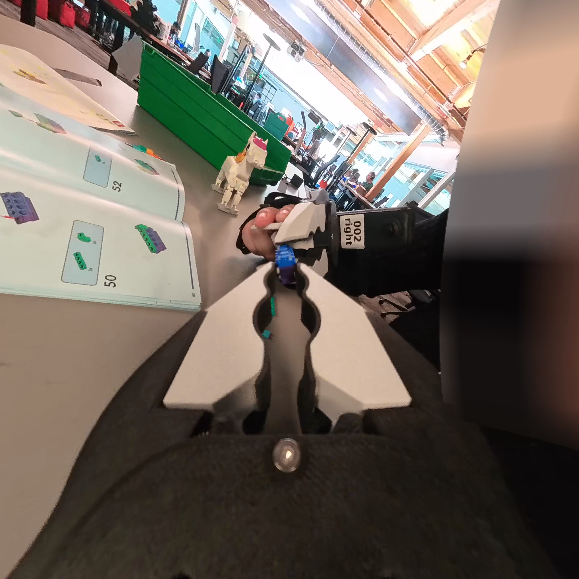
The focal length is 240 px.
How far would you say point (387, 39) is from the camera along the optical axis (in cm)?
440.7

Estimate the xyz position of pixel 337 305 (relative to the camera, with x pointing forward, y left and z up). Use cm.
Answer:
(9.9, -2.0, -0.7)

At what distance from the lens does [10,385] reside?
104mm

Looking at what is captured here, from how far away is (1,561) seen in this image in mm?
75

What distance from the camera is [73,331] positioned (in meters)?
0.133

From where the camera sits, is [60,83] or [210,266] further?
[60,83]

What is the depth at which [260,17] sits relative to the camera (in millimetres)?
4990

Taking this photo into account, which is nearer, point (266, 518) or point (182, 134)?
point (266, 518)

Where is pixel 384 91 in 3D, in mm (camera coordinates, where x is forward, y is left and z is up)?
(4995, -1950, 4071)

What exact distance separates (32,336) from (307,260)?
18.0cm

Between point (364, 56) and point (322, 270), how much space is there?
6325 millimetres

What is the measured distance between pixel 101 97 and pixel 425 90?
20.879 ft

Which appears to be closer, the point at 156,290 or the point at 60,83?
the point at 156,290

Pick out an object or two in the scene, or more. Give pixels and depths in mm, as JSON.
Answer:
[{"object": "grey table", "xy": [94, 360], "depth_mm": 129}, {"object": "open instruction booklet", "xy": [94, 219], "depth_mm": 183}, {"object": "green bin", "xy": [200, 106], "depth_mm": 453}, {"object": "white brick horse", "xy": [239, 175], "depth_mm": 354}]

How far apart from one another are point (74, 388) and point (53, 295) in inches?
2.33

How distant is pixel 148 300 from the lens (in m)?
0.172

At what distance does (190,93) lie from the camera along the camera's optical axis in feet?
1.472

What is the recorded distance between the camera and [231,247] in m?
0.301
